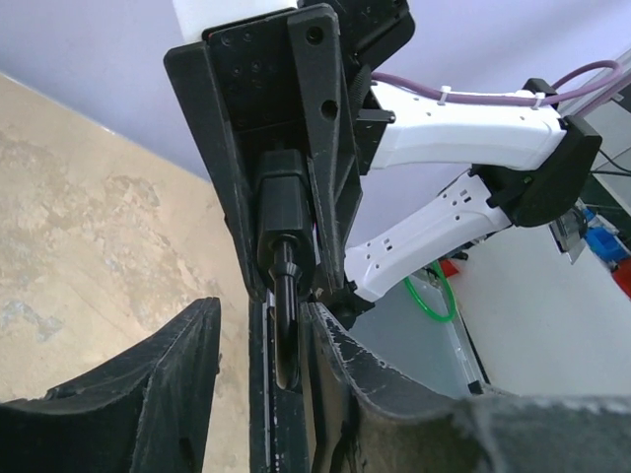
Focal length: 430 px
the spot at [599, 331] depth value:
92.2in
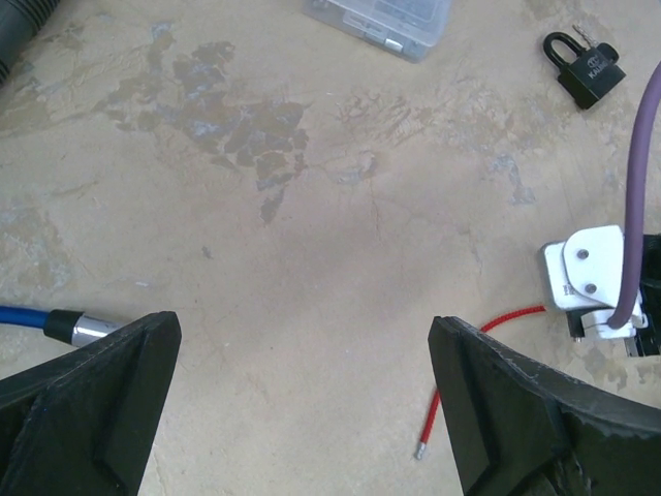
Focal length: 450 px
the spot at [144, 349] depth value:
4.6in
